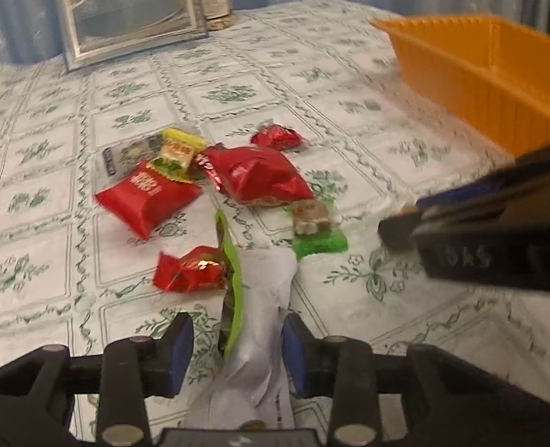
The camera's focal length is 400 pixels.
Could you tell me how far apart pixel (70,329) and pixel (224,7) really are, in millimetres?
591 mm
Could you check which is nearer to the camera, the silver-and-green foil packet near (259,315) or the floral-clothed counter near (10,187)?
The silver-and-green foil packet
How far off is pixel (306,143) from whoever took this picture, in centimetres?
30 cm
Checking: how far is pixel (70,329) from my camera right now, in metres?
0.18 m
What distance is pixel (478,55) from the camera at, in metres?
0.41 m
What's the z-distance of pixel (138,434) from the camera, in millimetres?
59 mm
